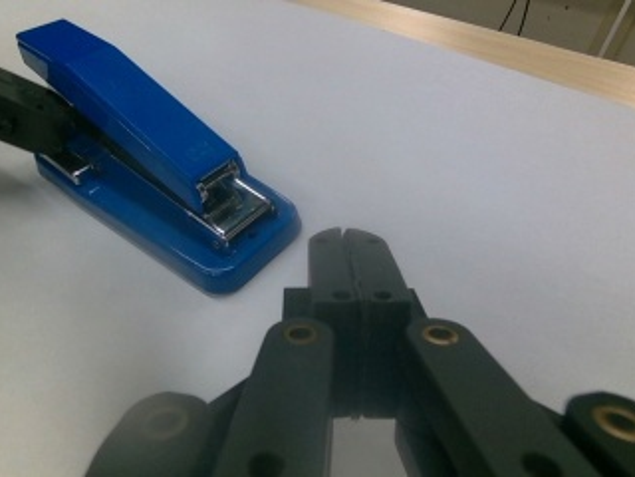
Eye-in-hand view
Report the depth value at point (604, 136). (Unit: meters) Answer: 0.221 m.
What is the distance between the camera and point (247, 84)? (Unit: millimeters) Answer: 257 mm.
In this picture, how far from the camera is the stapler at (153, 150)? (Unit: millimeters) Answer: 150 mm.
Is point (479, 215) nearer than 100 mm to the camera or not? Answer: No.
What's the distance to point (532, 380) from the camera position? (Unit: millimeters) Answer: 135 mm.
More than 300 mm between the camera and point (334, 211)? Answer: No.
